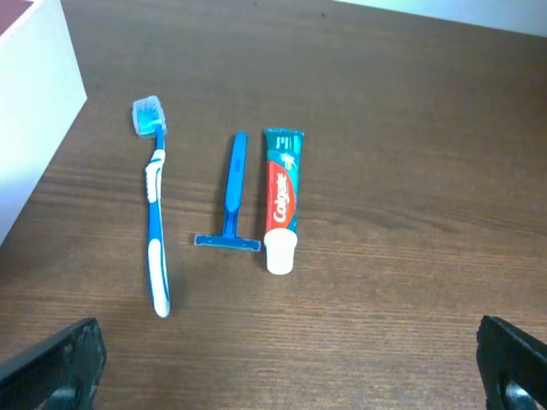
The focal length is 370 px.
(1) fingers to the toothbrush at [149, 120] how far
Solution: Around 257 mm, I'd say.
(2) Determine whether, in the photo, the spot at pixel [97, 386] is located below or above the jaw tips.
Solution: The spot at pixel [97, 386] appears below the jaw tips in the photo.
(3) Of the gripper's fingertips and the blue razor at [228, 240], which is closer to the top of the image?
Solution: The blue razor at [228, 240] is closer to the top edge than the gripper's fingertips.
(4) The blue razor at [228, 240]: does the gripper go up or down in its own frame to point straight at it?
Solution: It's down.
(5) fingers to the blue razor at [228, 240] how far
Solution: Around 160 mm, I'd say.
